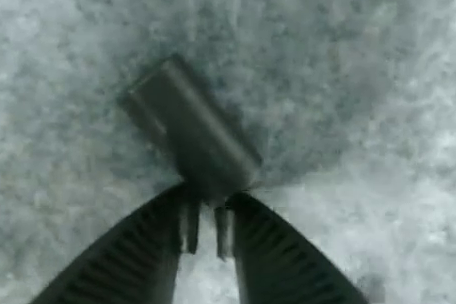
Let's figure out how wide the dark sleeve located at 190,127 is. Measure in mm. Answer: Around 17 millimeters
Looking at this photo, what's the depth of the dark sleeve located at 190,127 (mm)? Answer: Around 106 millimeters
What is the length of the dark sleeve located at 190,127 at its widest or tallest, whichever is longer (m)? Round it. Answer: Around 0.03 meters
